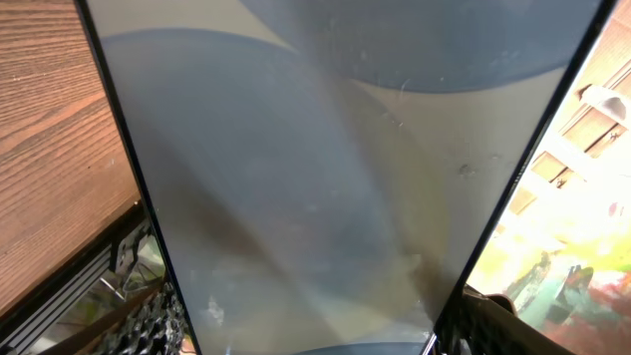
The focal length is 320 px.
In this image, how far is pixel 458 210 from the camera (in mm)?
72

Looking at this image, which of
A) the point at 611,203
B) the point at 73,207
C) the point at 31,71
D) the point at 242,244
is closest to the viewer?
the point at 242,244

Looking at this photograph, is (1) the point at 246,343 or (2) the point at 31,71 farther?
(2) the point at 31,71

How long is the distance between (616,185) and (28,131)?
124.3 centimetres

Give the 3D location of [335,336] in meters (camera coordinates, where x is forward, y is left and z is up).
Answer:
(0.098, -0.006, -0.049)

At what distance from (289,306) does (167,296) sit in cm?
3.2

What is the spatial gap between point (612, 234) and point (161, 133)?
52.13 inches

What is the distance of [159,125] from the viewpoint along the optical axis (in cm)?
6.4

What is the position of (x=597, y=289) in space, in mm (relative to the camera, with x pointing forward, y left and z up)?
(1099, -973, -387)

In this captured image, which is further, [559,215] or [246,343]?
[559,215]

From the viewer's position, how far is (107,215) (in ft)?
1.288

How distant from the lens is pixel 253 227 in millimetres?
77

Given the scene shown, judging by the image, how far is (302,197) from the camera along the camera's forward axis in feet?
0.238

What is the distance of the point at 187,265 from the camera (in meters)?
0.083

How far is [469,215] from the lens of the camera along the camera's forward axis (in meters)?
0.073

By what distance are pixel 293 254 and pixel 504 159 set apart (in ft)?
0.172

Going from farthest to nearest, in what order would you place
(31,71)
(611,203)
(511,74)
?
(611,203)
(31,71)
(511,74)

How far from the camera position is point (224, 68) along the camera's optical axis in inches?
2.27

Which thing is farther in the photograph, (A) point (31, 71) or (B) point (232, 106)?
(A) point (31, 71)

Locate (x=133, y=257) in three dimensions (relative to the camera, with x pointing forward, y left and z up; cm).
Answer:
(44.7, 25.3, -11.1)

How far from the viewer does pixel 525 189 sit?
3.136ft

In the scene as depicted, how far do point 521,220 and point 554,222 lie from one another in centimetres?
9.4

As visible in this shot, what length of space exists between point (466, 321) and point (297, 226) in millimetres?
49
